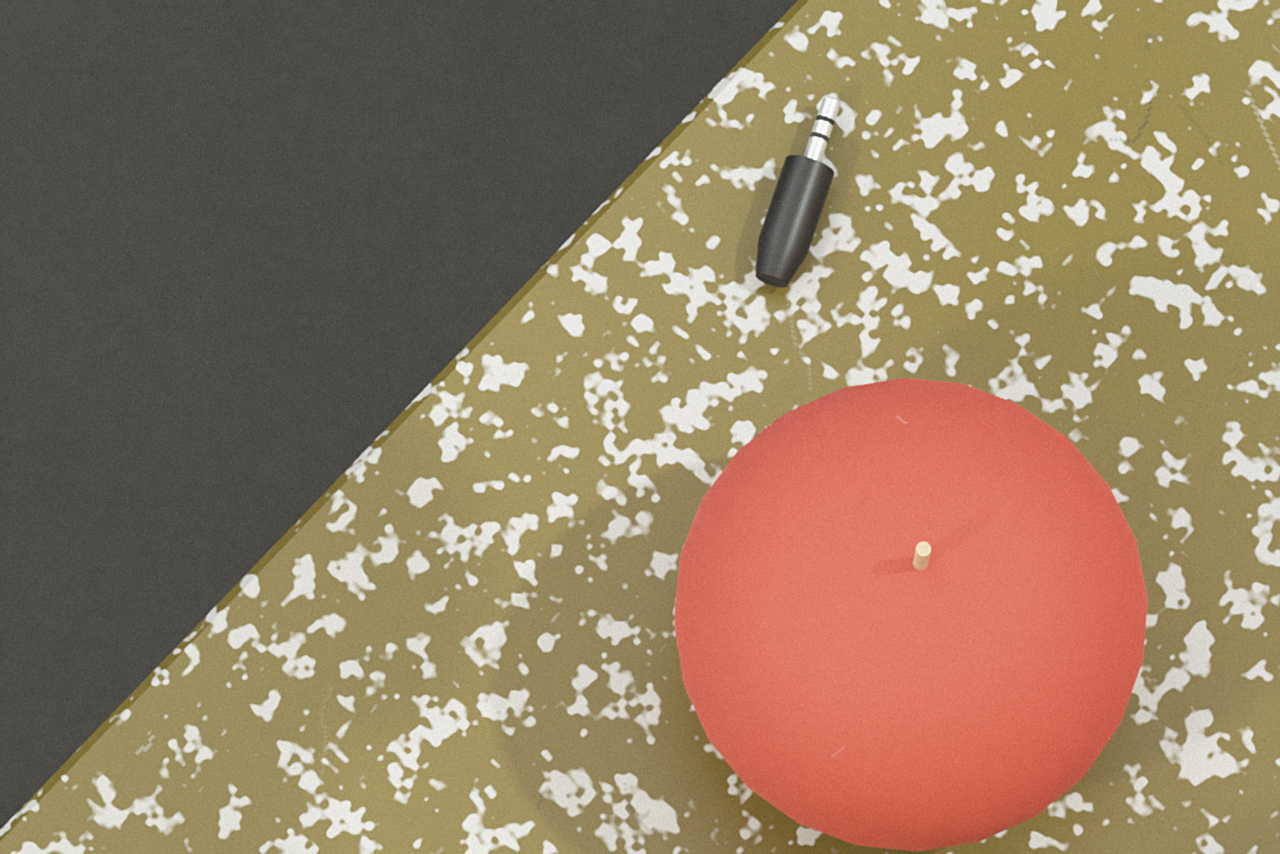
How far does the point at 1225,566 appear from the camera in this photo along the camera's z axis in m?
0.903

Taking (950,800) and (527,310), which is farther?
(527,310)

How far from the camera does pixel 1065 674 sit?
83.1 cm

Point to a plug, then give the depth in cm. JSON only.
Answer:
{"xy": [796, 205], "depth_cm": 91.2}

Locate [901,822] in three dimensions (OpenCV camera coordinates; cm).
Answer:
(4.5, 6.8, 84.0)

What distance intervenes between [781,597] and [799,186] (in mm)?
112

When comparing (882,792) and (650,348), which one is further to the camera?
(650,348)

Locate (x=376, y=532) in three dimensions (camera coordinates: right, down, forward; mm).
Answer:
(-49, 20, 906)

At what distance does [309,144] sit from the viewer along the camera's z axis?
1.883 metres

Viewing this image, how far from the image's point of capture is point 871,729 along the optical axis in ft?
2.711

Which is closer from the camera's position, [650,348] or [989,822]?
[989,822]

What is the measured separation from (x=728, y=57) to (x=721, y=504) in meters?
1.055

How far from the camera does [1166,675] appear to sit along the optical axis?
0.898m

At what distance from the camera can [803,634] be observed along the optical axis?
2.714 feet

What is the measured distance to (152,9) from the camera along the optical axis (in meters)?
1.898

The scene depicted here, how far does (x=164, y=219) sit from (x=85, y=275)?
0.122 ft

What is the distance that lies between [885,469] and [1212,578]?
0.098 metres

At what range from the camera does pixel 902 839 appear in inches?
33.33
